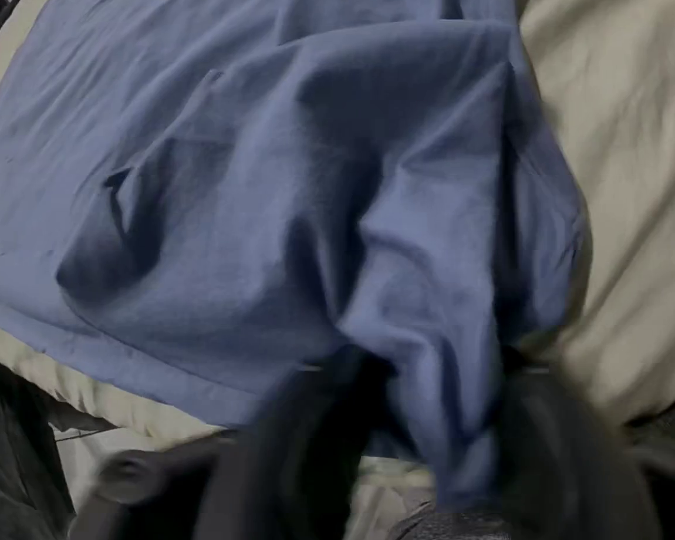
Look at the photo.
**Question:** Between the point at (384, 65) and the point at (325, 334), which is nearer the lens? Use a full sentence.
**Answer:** Looking at the point at (325, 334) and the point at (384, 65), the camera sits closer to the point at (384, 65).

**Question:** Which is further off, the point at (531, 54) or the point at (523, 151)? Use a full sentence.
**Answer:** When the point at (531, 54) and the point at (523, 151) are compared by camera distance, the farther is the point at (523, 151).

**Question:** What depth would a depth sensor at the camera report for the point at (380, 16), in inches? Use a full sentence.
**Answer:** In camera coordinates, the point at (380, 16) has a depth of 6.8 in.

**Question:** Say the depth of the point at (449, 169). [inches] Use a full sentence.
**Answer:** From the viewpoint of this photo, the point at (449, 169) is 5.7 in away.

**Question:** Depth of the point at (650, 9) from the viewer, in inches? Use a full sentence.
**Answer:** The estimated depth of the point at (650, 9) from the camera is 3.7 in.

